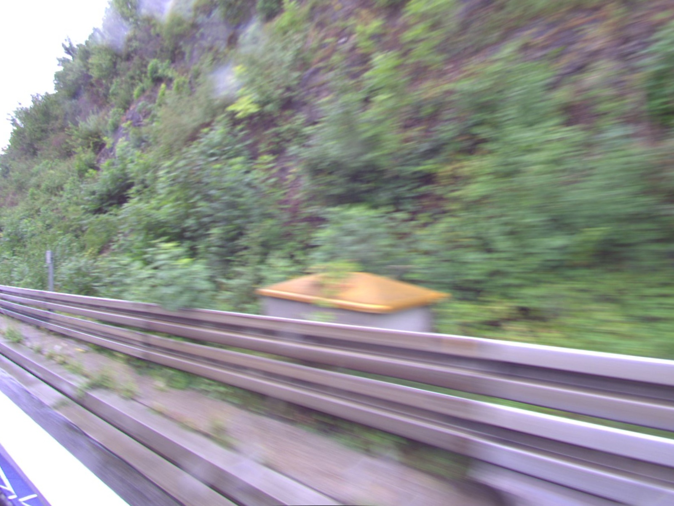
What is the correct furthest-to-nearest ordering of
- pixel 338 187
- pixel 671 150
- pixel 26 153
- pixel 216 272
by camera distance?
pixel 26 153
pixel 216 272
pixel 338 187
pixel 671 150

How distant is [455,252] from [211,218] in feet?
18.9

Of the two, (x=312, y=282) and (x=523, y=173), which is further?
(x=523, y=173)

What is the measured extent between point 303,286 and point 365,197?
2.93 meters

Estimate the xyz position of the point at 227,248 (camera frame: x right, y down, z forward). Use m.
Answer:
(-2.01, -0.08, 7.68)

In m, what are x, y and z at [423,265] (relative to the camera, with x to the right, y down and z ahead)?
(1.00, 0.14, 4.90)

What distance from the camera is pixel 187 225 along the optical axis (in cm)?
791

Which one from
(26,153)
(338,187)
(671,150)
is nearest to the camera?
(671,150)

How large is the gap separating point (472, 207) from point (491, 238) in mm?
607

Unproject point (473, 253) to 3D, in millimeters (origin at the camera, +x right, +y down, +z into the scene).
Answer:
(1701, 3, 5266)

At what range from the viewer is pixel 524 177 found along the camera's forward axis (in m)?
6.21

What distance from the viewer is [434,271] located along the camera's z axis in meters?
5.56

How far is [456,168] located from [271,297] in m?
3.34

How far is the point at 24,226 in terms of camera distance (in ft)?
73.9

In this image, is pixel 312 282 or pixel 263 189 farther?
pixel 263 189

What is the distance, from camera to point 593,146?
19.6 feet

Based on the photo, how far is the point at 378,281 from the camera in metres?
3.97

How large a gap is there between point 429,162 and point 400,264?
7.20ft

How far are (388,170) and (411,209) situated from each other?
27.9 inches

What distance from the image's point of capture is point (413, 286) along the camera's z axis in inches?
172

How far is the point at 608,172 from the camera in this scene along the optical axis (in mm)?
4934

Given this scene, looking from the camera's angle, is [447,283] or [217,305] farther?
[217,305]

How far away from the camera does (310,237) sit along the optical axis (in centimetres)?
710
